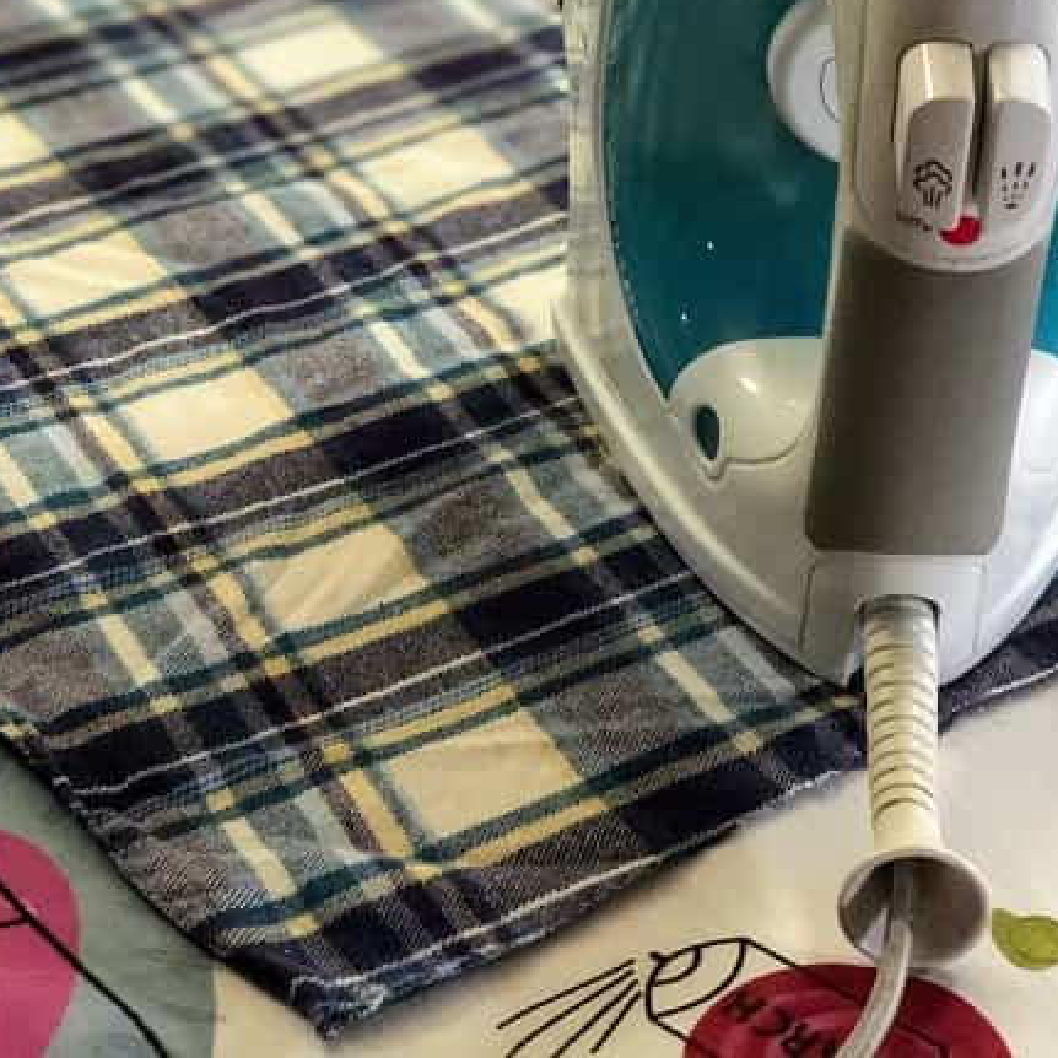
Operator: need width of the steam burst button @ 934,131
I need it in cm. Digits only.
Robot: 1.3
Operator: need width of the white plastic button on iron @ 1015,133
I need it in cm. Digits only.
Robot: 1.1
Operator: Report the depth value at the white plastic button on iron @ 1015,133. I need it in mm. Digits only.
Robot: 664
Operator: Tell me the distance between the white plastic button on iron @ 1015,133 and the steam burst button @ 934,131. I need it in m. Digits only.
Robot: 0.014
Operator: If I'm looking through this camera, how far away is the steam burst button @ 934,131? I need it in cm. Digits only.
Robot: 66.3
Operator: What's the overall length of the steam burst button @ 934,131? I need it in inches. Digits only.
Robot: 1.2
